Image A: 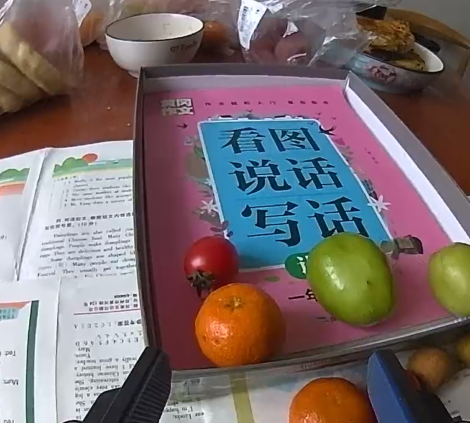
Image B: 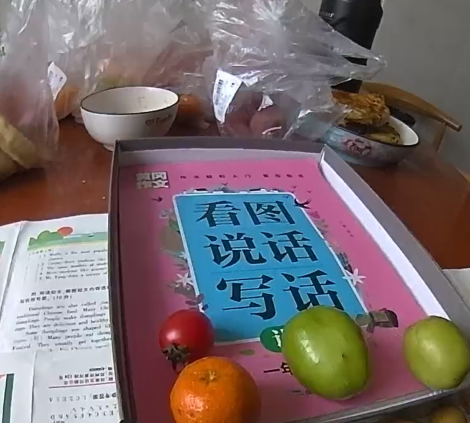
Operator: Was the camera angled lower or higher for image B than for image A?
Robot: higher
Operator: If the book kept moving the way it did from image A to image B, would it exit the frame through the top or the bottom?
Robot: the bottom
